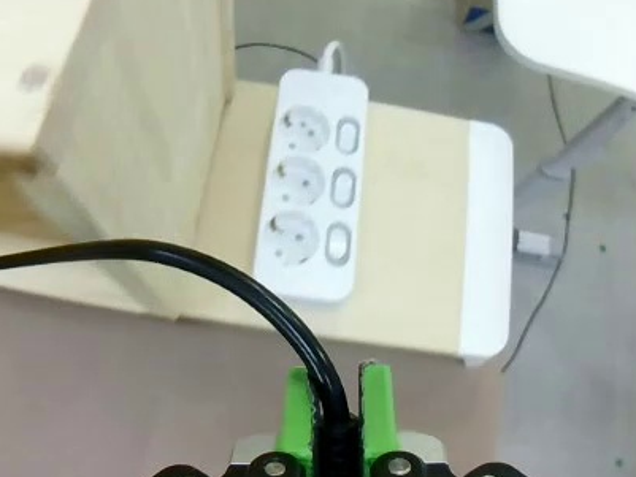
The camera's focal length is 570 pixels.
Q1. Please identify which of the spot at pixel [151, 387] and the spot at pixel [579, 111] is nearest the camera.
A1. the spot at pixel [151, 387]

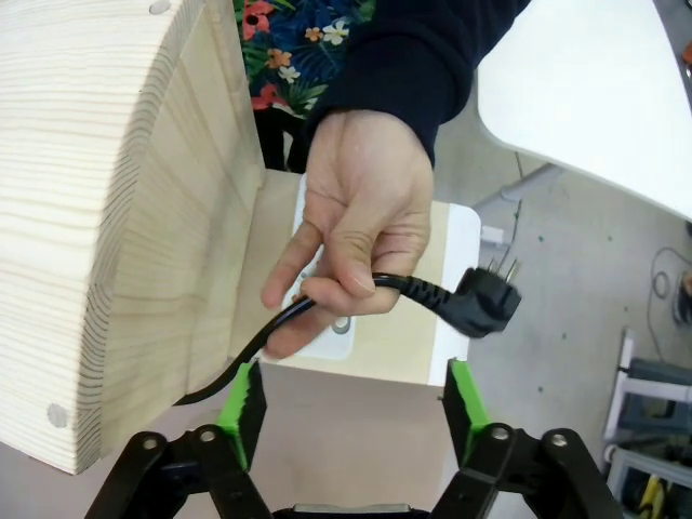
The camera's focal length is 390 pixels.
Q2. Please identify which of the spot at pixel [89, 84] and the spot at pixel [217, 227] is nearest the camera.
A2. the spot at pixel [89, 84]

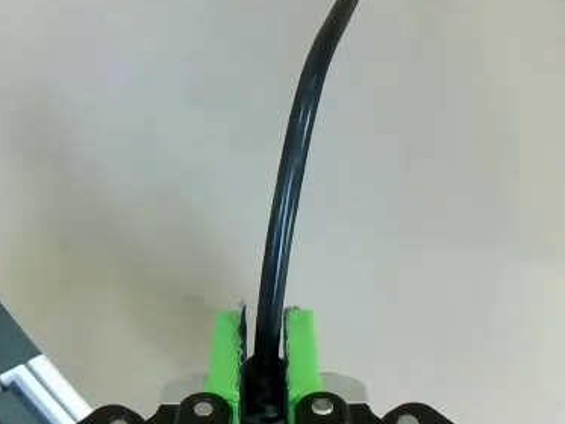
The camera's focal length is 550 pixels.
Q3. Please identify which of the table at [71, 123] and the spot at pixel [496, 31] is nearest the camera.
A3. the table at [71, 123]

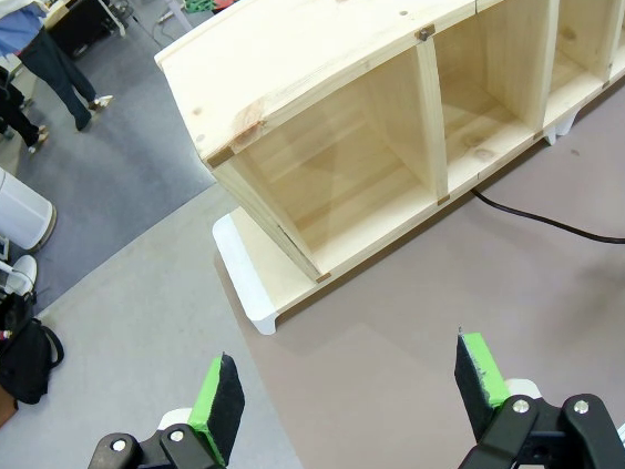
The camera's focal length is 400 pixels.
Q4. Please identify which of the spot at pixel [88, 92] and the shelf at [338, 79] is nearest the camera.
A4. the shelf at [338, 79]

